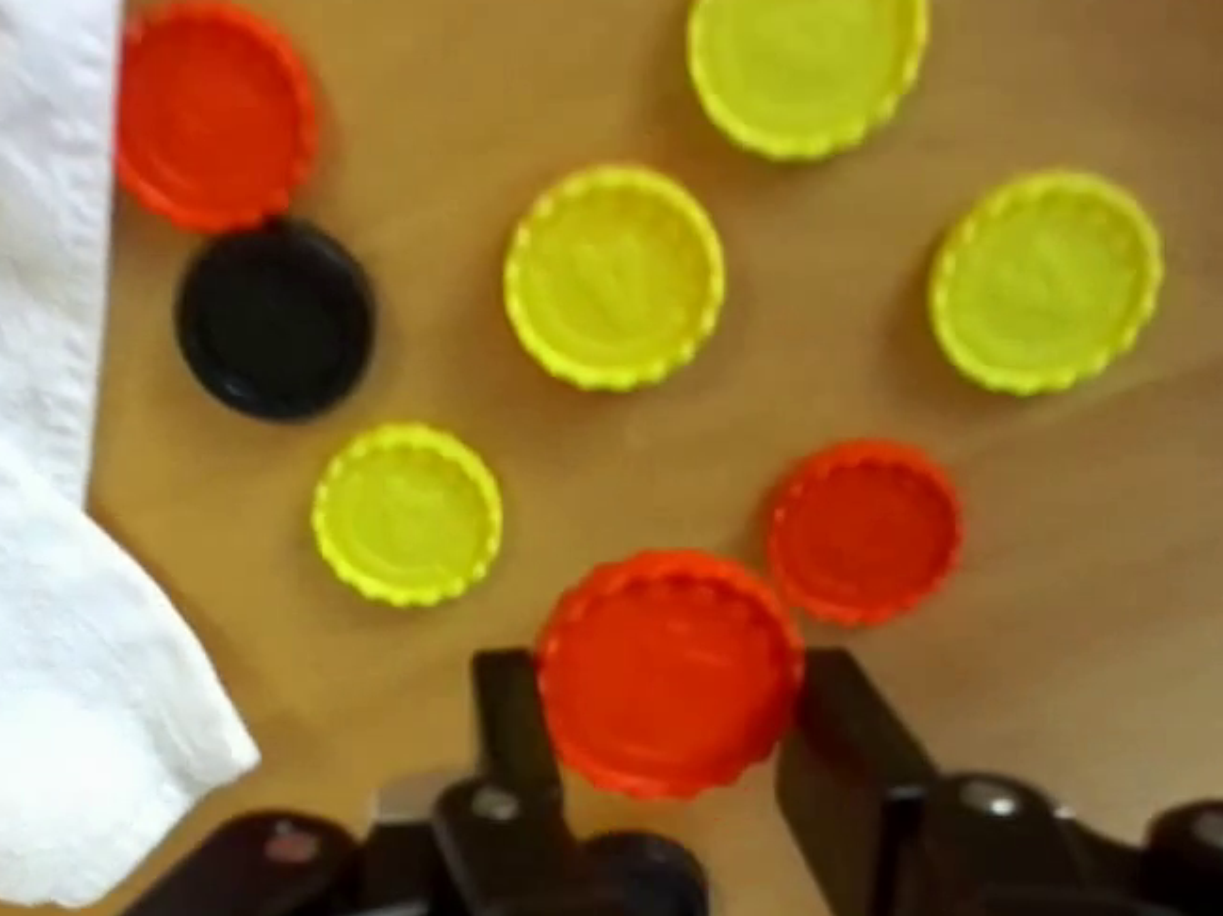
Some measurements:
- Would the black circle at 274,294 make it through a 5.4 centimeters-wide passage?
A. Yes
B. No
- A
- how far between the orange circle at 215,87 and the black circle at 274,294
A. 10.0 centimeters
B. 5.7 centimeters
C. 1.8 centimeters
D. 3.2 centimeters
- D
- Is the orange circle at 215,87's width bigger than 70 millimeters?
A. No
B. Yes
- A
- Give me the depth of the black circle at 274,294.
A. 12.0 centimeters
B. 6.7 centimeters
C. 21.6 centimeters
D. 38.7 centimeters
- C
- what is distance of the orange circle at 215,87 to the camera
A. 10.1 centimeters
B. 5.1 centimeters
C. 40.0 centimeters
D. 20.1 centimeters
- D
